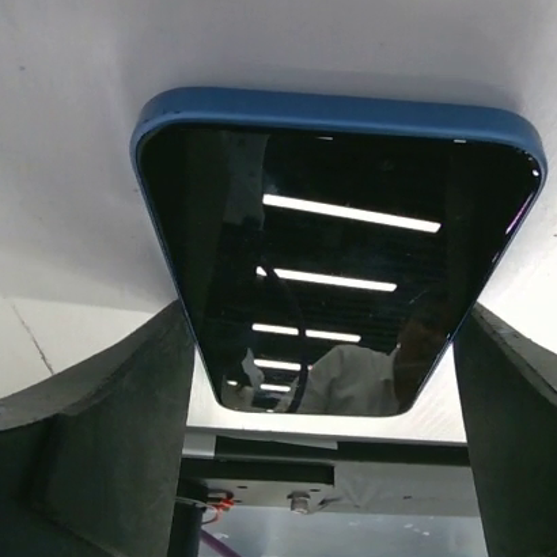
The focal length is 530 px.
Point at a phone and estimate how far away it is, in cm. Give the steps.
Pixel: (332, 266)
Opposite edges: (161, 244), (493, 267)
Size in pixels = √((493 − 161)² + (267 − 244)²) = 333 px
Actual size ≈ 7.1 cm
Depth = focal length × actual size / size in pixels = 530 × 7.1 / 333 = 11.3 cm
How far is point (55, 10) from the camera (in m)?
0.077
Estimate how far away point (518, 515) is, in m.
0.075
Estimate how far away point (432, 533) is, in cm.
46.2
